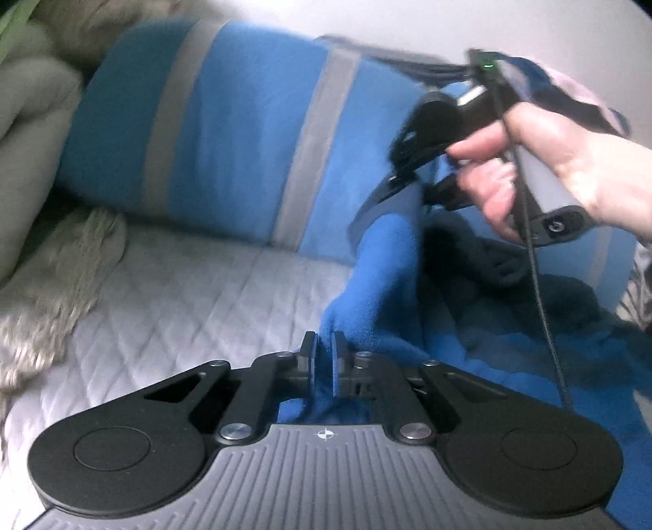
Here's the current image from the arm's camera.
Q: Of the point at (486, 246) and the point at (311, 43), which is a longer way from the camera?
A: The point at (486, 246).
Q: Quick one: depth of the point at (386, 107), in centimetres?
A: 37.6 centimeters.
Q: Say whether the point at (361, 109) sits closer to the lens than the point at (400, 384) does.
A: No.
Q: Of the point at (219, 378) and the point at (292, 132), which has the smaller depth?
A: The point at (219, 378).
Q: For the log: distance between the point at (311, 43) and the point at (486, 246), in centimetres?
A: 40.2 centimeters.
